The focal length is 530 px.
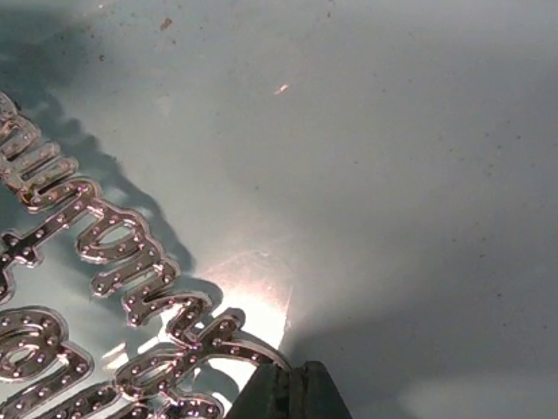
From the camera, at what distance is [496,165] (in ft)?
0.261

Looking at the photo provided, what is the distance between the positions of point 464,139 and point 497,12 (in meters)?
0.019

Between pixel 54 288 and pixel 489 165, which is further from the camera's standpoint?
pixel 54 288

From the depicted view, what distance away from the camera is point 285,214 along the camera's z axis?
93mm

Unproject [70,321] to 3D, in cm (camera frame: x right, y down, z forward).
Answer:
(-4.5, 2.4, 11.5)

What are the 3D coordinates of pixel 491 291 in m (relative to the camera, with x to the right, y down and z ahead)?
(0.034, 0.013, 0.083)

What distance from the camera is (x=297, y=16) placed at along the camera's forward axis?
88 millimetres

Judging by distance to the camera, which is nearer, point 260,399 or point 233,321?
point 260,399

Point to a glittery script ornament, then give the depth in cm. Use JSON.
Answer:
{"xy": [61, 288], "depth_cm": 11.5}

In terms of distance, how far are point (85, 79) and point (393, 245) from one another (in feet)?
0.224

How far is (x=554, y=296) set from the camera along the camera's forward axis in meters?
0.079

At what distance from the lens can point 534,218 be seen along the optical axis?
7.9cm

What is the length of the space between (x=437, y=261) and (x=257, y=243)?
0.031m

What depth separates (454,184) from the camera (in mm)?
82

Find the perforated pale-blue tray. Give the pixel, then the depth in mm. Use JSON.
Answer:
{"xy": [465, 153], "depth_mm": 81}

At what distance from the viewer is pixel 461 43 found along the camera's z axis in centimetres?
8.0

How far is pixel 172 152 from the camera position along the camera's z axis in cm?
9.9

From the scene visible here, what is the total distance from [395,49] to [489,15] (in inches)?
0.58
